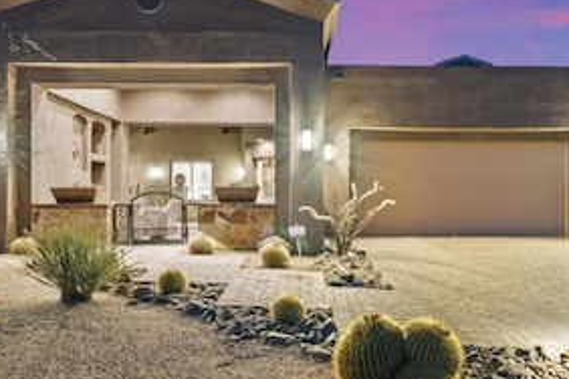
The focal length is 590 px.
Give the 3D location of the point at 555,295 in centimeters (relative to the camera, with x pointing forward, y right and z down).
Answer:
(740, 347, 135)

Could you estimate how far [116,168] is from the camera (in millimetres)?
17873

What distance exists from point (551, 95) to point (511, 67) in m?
1.21

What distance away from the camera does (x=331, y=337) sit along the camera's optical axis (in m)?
5.19

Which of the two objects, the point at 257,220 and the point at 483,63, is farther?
the point at 483,63

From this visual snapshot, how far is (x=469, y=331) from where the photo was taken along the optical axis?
18.1 feet

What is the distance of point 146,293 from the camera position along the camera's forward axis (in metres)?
6.65

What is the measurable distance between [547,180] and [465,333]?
11077 mm

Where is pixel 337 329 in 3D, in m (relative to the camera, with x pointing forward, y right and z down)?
(5.44, 0.50, 1.30)

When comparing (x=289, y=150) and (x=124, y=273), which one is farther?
(x=289, y=150)

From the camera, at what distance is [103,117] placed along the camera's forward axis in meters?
16.7

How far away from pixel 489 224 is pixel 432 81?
4.13 metres

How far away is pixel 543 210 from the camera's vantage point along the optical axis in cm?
1510

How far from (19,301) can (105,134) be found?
37.8 ft

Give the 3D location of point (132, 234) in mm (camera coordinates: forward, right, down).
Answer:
(13670, -3507, 1052)

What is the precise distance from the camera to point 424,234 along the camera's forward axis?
15247mm

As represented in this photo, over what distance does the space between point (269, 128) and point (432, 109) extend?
631cm

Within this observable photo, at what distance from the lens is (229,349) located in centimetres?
484

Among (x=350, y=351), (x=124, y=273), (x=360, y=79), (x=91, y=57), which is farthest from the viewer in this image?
(x=360, y=79)

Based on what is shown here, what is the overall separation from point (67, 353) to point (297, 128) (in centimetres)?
768

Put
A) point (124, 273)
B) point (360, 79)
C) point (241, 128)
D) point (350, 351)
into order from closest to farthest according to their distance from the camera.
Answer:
point (350, 351) < point (124, 273) < point (360, 79) < point (241, 128)

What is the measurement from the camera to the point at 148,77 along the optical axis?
12.2 metres
